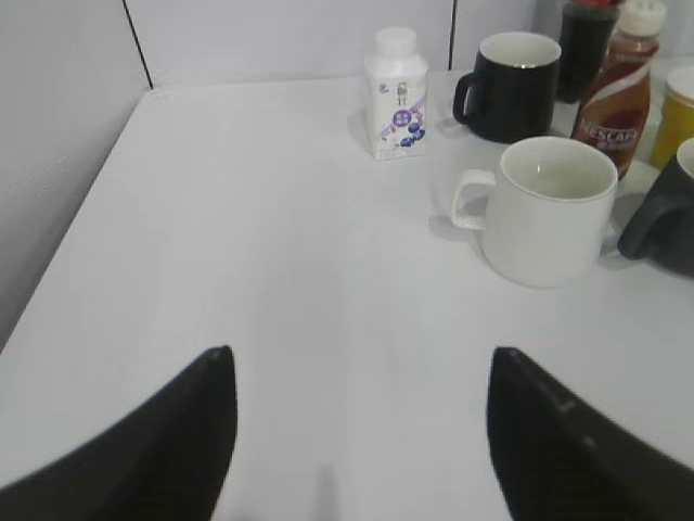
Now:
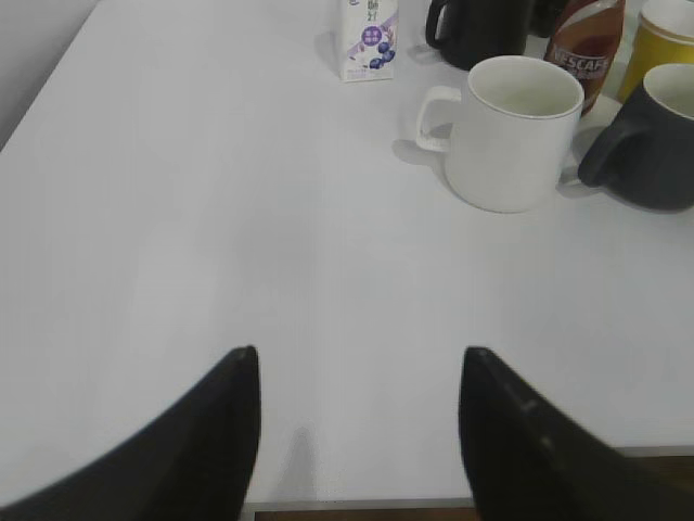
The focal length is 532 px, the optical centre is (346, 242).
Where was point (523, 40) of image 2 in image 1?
[550, 108]
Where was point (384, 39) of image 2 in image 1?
[414, 120]
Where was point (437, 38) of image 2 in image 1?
[465, 114]
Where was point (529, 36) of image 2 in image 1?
[556, 103]
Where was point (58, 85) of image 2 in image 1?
[109, 178]
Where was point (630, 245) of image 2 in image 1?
[678, 320]
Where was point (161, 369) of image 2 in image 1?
hidden
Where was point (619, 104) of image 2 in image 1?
[654, 171]
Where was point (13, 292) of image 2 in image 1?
[74, 391]
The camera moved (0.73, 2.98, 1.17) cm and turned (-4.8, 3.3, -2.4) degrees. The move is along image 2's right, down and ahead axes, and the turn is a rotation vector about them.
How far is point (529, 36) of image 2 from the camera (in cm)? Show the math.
In image 1: (556, 103)
Lens distortion: small
Corrected for the turn = (556, 103) rotated by (4.8, -3.3, 2.4) degrees = (533, 66)
Disparity in y = 66 − 36 = 30 px
Pixels from centre = 66 − 242 = -176 px
Depth = (focal length × move down − pixels from centre × move ahead) ÷ disparity = (532 × 2.98 − (-176) × 1.17) ÷ 30 = (1585.36 − (-205.92)) ÷ 30 = 1791.28 ÷ 30 = 59.7 cm
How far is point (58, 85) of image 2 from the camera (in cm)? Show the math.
In image 1: (109, 178)
Lens distortion: small
Corrected for the turn = (109, 178) rotated by (4.8, -3.3, 2.4) degrees = (71, 119)
Disparity in y = 119 − 85 = 34 px
Pixels from centre = 119 − 242 = -123 px
Depth = (focal length × move down − pixels from centre × move ahead) ÷ disparity = (532 × 2.98 − (-123) × 1.17) ÷ 34 = (1585.36 − (-143.91)) ÷ 34 = 1729.27 ÷ 34 = 50.9 cm
